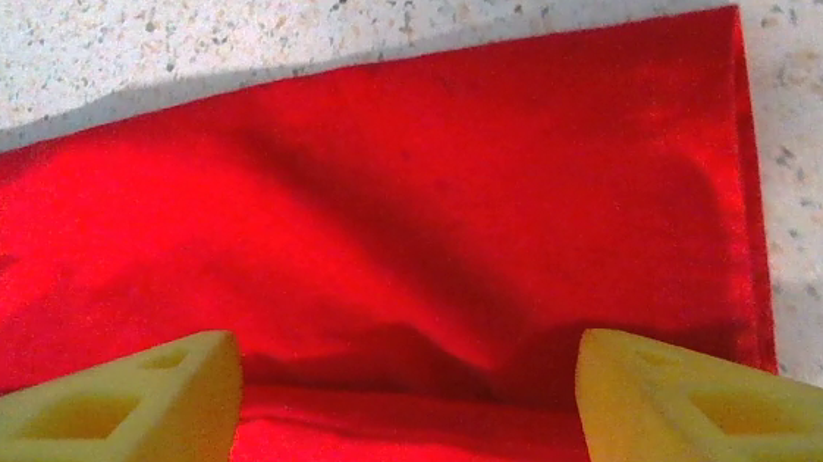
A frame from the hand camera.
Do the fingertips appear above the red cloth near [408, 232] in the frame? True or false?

False.

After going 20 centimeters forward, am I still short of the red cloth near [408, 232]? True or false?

False.

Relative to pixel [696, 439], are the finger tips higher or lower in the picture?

Higher.

